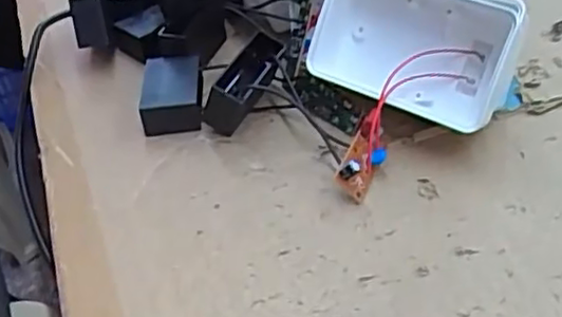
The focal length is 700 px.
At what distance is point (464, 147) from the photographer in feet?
1.063

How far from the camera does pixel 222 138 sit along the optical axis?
1.151ft

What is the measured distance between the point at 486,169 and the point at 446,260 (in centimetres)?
5.8

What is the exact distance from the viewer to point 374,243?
285mm

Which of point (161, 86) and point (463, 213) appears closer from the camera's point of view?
point (463, 213)

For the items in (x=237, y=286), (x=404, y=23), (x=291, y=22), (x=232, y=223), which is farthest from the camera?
(x=291, y=22)

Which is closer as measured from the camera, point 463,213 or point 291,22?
point 463,213

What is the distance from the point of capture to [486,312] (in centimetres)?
25.2

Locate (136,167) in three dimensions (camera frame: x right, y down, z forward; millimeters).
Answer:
(-69, 4, 341)

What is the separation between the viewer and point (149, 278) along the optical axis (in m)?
0.287

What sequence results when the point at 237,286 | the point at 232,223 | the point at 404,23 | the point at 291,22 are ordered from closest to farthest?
1. the point at 237,286
2. the point at 232,223
3. the point at 404,23
4. the point at 291,22

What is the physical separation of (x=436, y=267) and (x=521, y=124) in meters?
0.100

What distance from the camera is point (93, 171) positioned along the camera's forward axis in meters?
0.344

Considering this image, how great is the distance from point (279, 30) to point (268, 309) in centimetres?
17.1

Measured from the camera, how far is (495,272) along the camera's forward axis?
0.266m

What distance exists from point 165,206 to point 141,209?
1.1 cm

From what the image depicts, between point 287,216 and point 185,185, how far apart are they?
0.174ft

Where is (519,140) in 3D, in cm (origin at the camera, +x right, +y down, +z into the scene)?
(11.0, -0.9, 32.1)

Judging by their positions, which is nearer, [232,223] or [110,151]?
[232,223]

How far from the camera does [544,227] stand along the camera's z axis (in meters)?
0.279

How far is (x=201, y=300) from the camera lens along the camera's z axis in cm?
27.2

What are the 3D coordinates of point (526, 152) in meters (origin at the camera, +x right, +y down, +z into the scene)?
(0.111, -0.003, 0.314)

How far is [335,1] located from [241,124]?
0.077 m
